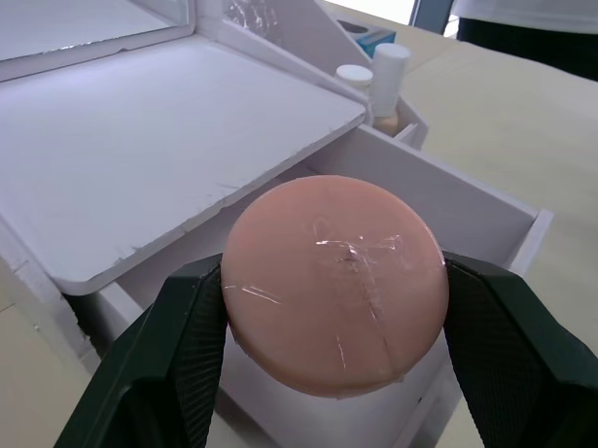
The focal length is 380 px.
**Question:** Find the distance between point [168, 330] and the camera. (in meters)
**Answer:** 0.067

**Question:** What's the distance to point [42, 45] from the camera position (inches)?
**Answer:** 6.7

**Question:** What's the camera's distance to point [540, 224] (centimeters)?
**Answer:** 14.4

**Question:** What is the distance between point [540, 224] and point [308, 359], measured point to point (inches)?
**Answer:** 4.4

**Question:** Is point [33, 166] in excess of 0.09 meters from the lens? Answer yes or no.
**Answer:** Yes.

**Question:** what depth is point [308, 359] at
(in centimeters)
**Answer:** 8.2

